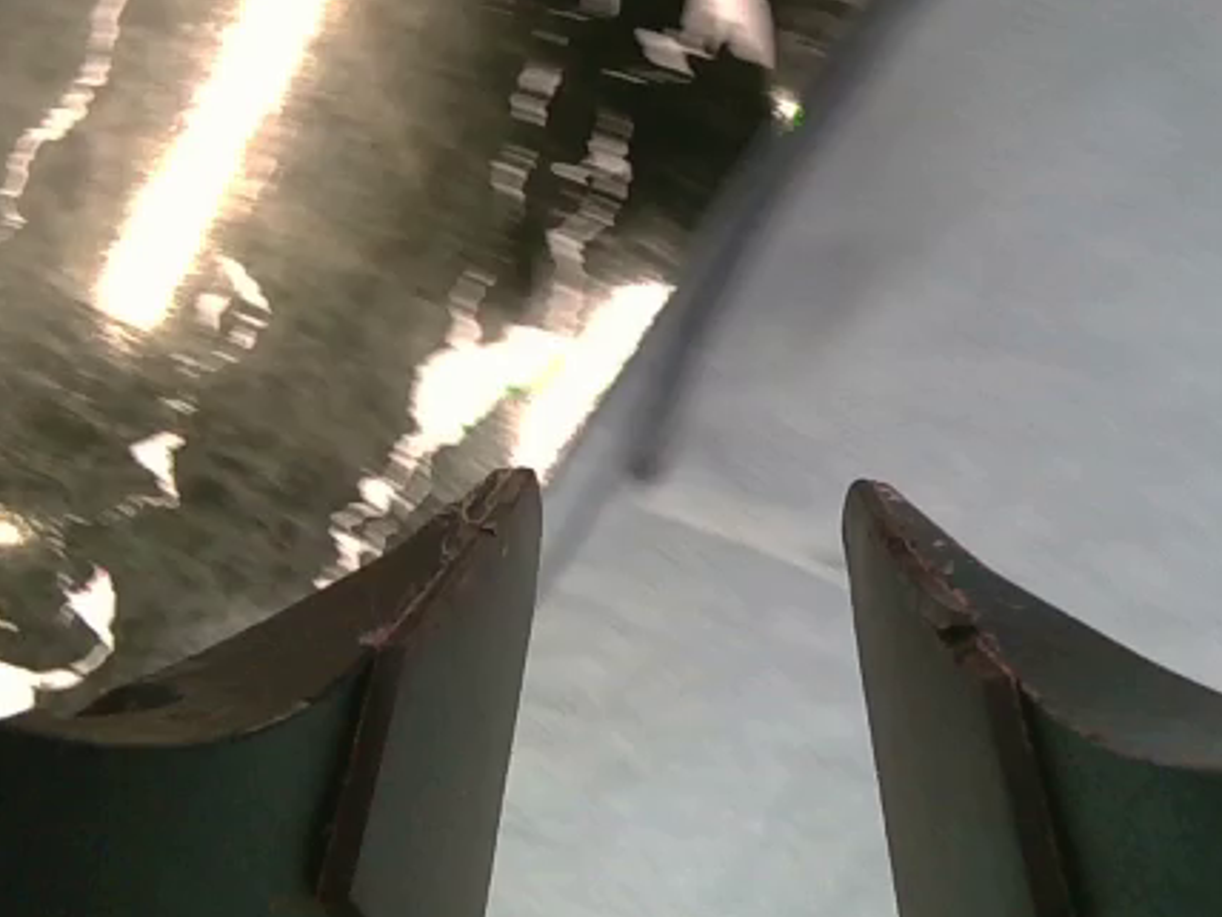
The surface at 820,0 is 0.0 cm above the work surface.
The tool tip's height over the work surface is 3.7 cm.
